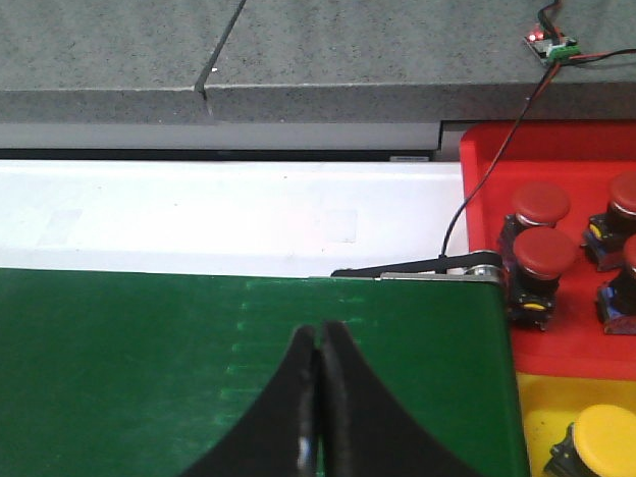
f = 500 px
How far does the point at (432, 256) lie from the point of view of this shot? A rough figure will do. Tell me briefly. Relative to the camera, the point at (432, 256) sits at a depth of 0.43 m.
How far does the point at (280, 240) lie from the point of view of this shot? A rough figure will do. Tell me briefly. Relative to the camera, the point at (280, 240) sits at a depth of 0.46 m.
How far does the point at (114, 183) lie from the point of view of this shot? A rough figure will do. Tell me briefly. Relative to the camera, the point at (114, 183) sits at a depth of 0.53 m.
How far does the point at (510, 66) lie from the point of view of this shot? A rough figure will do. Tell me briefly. Relative to the camera, the point at (510, 66) sits at a depth of 0.43 m.
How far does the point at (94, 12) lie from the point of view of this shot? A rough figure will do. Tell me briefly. Relative to the camera, the point at (94, 12) sits at a depth of 0.59 m.
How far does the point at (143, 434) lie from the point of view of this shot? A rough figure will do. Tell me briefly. Relative to the camera, the point at (143, 434) sits at a depth of 0.28 m.
